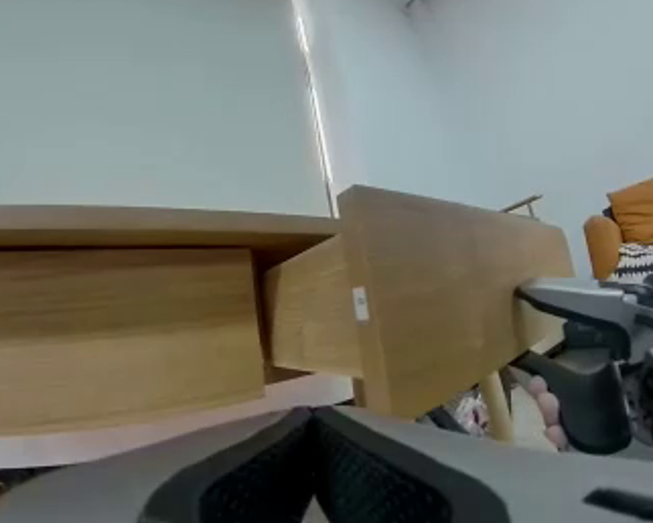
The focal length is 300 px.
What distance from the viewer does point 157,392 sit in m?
0.172

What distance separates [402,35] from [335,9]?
26.51 inches

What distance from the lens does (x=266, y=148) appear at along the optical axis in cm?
121.7

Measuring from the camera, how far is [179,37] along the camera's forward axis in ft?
3.555

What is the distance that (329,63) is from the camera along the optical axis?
1.395m

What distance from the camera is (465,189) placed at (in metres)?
1.739

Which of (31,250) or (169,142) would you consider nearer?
(31,250)

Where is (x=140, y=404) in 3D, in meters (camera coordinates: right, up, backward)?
(-0.115, -0.091, -0.164)

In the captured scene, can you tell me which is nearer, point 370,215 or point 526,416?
point 370,215

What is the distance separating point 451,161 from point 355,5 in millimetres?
1193

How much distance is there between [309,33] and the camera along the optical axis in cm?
152.5

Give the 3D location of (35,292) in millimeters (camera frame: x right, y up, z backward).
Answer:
(-175, -20, -140)

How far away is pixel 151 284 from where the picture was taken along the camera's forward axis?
0.184 metres

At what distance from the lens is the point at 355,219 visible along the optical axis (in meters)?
0.137

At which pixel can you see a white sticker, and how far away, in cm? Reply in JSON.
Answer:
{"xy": [364, 307], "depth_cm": 13.7}

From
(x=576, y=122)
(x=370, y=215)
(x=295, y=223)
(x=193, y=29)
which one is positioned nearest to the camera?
(x=370, y=215)

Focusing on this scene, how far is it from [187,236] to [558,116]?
2.071 metres

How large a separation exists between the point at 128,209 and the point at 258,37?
1656 millimetres
